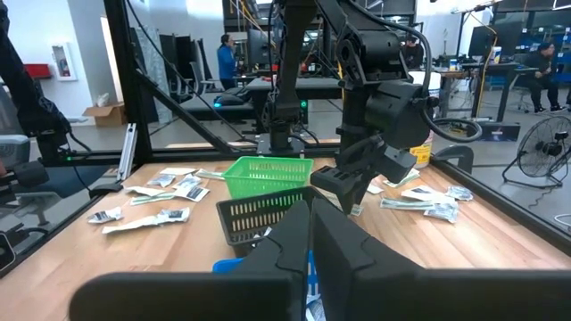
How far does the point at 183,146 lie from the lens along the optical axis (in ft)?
2.716

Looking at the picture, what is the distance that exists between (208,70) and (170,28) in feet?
2.534

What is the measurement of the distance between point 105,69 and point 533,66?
17.823 ft

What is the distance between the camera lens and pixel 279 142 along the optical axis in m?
0.751

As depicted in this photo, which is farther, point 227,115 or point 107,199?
point 227,115

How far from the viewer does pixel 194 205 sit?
53.4cm

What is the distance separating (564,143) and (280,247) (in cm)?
265.7

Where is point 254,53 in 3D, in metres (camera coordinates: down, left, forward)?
(-1.110, 0.304, 2.947)

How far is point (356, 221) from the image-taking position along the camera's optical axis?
466 millimetres

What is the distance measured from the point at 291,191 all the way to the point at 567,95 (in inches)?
183.24

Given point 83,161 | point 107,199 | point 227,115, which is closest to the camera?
point 107,199

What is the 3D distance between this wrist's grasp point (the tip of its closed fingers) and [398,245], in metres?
0.343

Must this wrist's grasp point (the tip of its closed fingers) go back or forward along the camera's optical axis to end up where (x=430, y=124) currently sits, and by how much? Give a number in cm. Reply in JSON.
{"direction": "forward", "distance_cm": 23.2}

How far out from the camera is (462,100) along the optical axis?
3.538 metres

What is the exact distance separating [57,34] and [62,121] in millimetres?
3914

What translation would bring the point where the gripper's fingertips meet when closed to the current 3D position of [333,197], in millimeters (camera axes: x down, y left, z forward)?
(45, -75, 400)

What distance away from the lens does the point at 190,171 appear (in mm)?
695

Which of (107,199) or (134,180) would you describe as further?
(134,180)

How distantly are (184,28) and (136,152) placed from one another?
143.48 inches

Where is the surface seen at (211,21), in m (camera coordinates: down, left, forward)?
(-1.850, 0.960, 3.804)

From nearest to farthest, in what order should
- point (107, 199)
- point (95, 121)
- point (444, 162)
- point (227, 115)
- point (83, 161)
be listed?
point (107, 199) < point (444, 162) < point (83, 161) < point (227, 115) < point (95, 121)

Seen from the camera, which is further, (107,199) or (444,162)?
(444,162)

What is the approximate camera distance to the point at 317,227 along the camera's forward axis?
0.085m

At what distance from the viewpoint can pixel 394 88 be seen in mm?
349

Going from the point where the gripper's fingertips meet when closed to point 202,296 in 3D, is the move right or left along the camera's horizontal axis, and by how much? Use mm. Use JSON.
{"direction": "left", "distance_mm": 20}

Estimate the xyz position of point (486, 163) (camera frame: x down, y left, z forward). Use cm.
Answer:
(1.7, -170.6, 241.6)

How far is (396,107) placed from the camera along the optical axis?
0.332 meters
